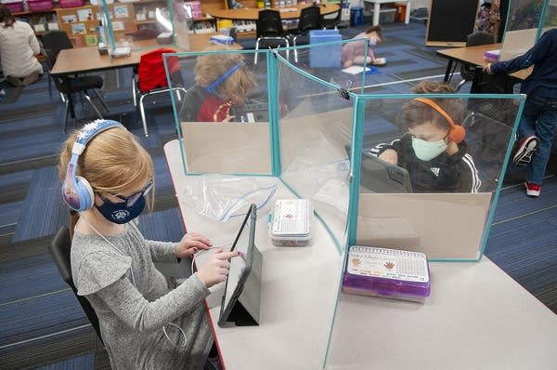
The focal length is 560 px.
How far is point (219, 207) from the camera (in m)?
1.619
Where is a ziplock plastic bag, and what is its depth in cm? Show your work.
Location: (227, 194)
Endpoints: (180, 198), (276, 191)
Apparent size = √((276 − 180)² + (198 − 191)²) = 96 px
Physical size ≈ 28.6 cm
Distance from the camera = focal length × physical size ÷ apparent size = 560 × 28.6 ÷ 96 = 166.8 cm
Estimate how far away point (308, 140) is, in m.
1.599
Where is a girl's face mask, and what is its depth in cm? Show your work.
Location: (124, 205)
Endpoints: (103, 216), (152, 185)
Apparent size = √((152 − 103)² + (216 − 185)²) = 58 px
Physical size ≈ 12.6 cm
Distance from the camera = focal length × physical size ÷ apparent size = 560 × 12.6 ÷ 58 = 121.7 cm
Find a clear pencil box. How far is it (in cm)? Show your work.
Location: (386, 273)
Endpoints: (346, 268), (429, 279)
Apparent size = √((429 − 346)² + (279 − 268)²) = 84 px
Physical size ≈ 19.2 cm
Distance from the camera = focal length × physical size ÷ apparent size = 560 × 19.2 ÷ 84 = 128.0 cm
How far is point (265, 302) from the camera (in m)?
1.286
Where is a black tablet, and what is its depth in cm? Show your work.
Location: (243, 278)
Endpoints: (238, 324), (252, 204)
Apparent size = √((252 − 238)² + (324 − 204)²) = 121 px
Physical size ≈ 26.5 cm
Distance from the camera = focal length × physical size ÷ apparent size = 560 × 26.5 ÷ 121 = 122.6 cm
